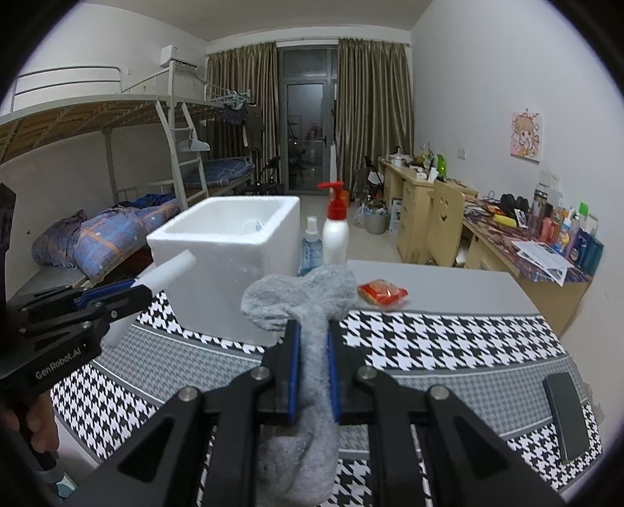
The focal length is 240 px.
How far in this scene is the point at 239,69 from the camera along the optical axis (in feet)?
9.13

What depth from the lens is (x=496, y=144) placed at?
1160 millimetres

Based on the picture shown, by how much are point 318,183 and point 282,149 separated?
32.97 inches

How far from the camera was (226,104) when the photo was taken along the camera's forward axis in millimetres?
2287

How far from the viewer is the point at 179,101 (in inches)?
57.44

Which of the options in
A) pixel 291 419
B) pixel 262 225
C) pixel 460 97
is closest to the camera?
pixel 291 419

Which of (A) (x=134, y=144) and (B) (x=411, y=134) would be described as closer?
(A) (x=134, y=144)

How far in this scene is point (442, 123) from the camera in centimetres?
200.9

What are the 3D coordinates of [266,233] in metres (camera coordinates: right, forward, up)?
(-0.048, 0.251, 0.034)

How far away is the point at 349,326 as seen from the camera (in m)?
0.35

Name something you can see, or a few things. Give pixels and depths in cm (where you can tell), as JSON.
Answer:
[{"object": "red snack packet", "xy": [382, 293], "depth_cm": 38.7}, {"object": "cylinder", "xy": [168, 273], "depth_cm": 16.5}, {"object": "mat", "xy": [448, 339], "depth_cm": 31.7}, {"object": "grey fluffy cloth", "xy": [307, 312], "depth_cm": 13.3}, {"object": "black phone", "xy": [566, 413]}, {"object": "box", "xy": [230, 265], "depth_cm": 25.2}]

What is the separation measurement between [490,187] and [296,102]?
3213mm

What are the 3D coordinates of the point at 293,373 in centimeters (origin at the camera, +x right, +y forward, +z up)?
(-0.7, 7.9, -3.8)

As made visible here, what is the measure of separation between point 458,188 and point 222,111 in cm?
274.3

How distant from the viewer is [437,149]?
2264 millimetres

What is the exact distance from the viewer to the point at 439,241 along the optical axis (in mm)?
1112

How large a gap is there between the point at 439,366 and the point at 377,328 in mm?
115

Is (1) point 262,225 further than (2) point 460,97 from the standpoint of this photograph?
No
